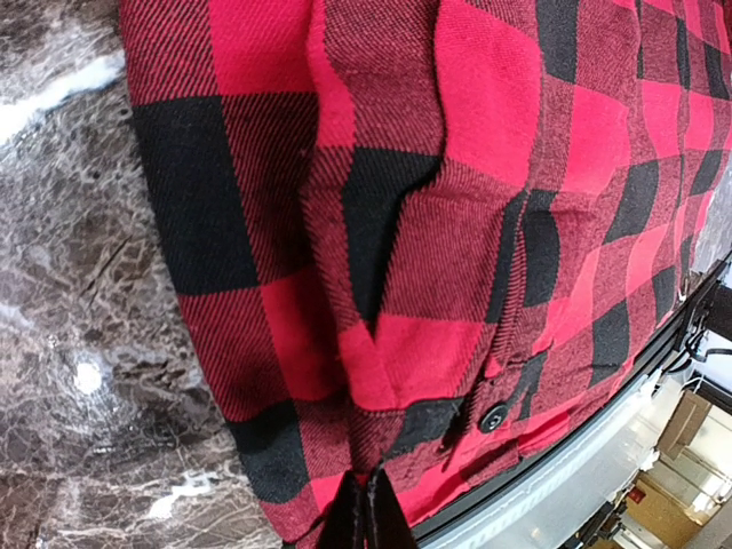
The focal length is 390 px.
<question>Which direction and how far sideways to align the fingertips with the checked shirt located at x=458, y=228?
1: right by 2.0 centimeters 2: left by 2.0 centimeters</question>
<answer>1</answer>
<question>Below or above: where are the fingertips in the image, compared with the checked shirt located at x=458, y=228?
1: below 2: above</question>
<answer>1</answer>
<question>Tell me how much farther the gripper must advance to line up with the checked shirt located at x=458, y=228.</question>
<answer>2.0 centimeters</answer>
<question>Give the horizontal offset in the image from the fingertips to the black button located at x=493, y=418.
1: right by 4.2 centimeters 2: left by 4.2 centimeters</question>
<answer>1</answer>
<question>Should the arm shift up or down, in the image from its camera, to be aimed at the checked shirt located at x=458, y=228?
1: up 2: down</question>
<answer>1</answer>
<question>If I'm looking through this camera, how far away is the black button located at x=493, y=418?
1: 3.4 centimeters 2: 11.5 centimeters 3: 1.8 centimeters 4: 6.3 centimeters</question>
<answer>2</answer>
